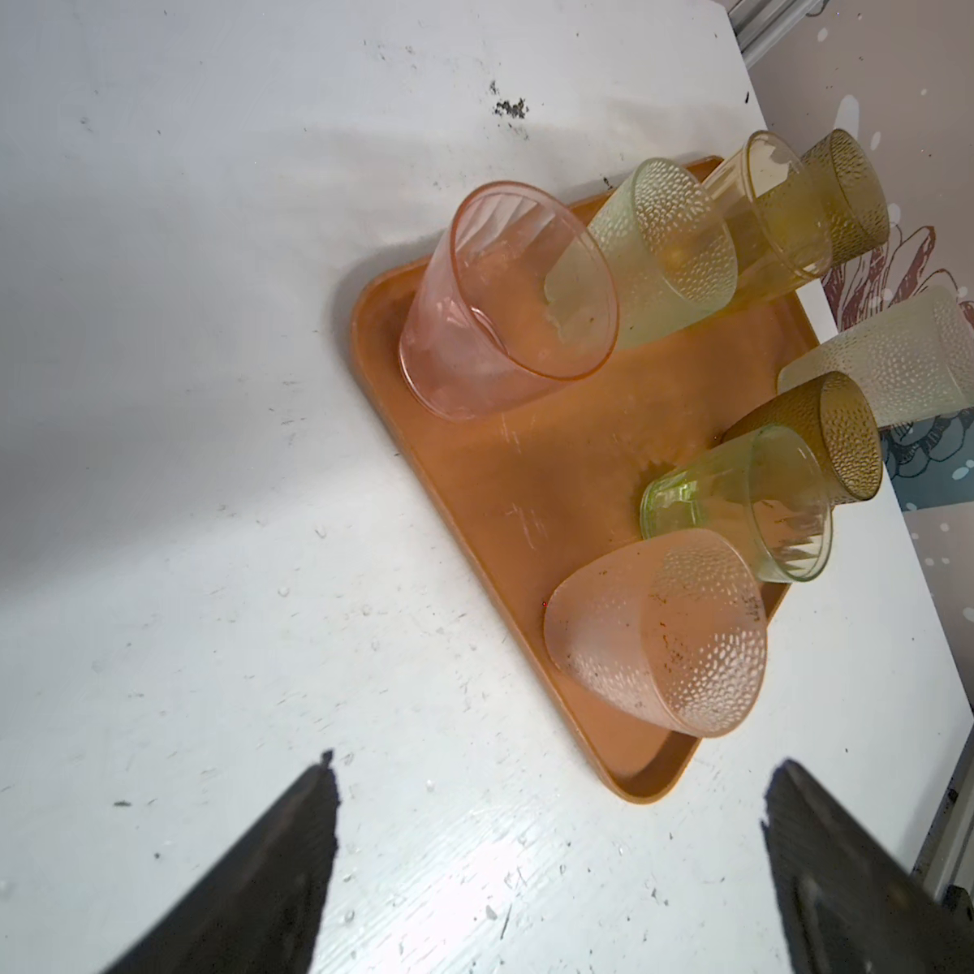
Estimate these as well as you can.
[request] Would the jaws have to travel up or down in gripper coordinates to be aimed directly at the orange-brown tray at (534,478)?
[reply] down
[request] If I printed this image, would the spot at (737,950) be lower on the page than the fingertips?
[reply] yes
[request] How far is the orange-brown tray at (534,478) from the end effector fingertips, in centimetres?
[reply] 19 cm
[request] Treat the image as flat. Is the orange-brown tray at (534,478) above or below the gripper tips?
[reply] above
